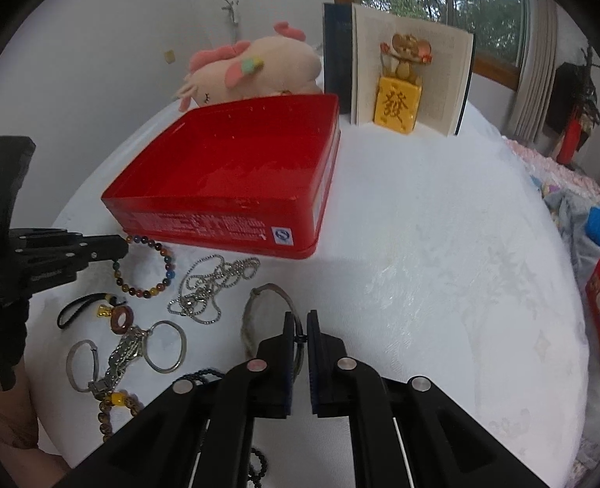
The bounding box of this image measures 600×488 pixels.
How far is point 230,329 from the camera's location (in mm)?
173

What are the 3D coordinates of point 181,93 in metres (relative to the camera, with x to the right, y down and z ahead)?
(-0.233, -0.301, 0.364)

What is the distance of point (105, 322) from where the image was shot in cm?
18.2

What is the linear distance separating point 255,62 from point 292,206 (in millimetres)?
368

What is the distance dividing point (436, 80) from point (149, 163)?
1.470ft

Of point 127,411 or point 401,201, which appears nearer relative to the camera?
point 127,411

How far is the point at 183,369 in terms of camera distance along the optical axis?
154 millimetres

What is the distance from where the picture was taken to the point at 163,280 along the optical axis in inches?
8.08

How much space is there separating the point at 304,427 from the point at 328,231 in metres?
0.165

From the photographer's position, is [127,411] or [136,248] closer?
[127,411]

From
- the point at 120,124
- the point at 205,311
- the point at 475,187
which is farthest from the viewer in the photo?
the point at 120,124

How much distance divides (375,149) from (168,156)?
1.002ft

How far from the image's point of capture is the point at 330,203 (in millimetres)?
245

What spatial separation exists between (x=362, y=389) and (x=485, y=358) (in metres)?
0.150

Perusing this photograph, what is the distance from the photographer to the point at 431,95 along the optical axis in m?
0.304

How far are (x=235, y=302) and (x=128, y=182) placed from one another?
0.220 metres

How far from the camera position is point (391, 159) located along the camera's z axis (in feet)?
0.954

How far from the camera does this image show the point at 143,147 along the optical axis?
437mm

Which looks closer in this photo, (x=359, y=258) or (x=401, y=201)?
(x=359, y=258)

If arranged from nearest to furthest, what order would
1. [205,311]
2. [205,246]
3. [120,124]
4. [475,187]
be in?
[205,311]
[205,246]
[475,187]
[120,124]

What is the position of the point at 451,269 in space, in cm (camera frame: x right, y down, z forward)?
(13.5, 2.1, 18.3)

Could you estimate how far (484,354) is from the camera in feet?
0.434

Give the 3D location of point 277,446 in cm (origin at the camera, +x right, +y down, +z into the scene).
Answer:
(-1.5, 13.2, 11.5)
